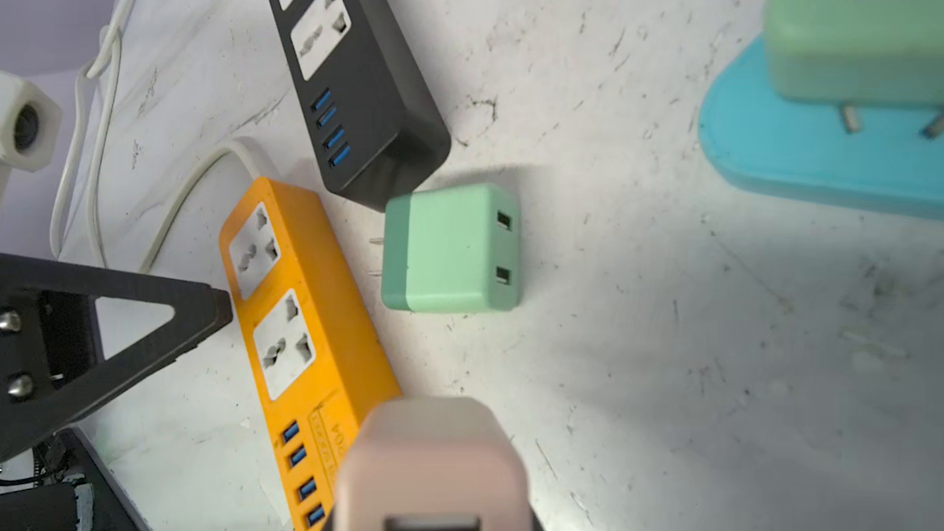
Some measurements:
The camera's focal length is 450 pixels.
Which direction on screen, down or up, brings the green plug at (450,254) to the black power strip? up
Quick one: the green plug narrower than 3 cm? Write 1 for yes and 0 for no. 0
